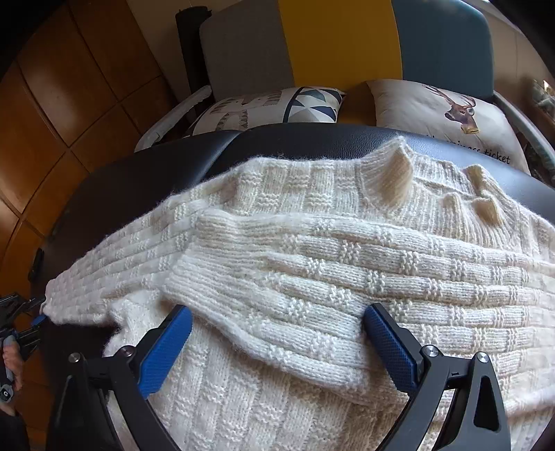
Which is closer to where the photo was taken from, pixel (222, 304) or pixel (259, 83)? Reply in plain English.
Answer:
Looks like pixel (222, 304).
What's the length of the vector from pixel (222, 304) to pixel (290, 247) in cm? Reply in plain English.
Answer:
Just about 5.5 centimetres.
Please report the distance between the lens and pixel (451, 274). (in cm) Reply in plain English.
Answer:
It's 9.5 centimetres away.
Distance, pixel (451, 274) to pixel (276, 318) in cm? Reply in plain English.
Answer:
About 10.9 centimetres apart.
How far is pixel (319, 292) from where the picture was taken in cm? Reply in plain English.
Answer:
It's about 11.4 centimetres away.
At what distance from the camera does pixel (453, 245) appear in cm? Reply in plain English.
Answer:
10.3 centimetres.
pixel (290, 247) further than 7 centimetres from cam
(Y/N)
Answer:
Y
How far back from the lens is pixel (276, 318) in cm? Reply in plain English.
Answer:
The camera is 11.3 centimetres from pixel (276, 318).
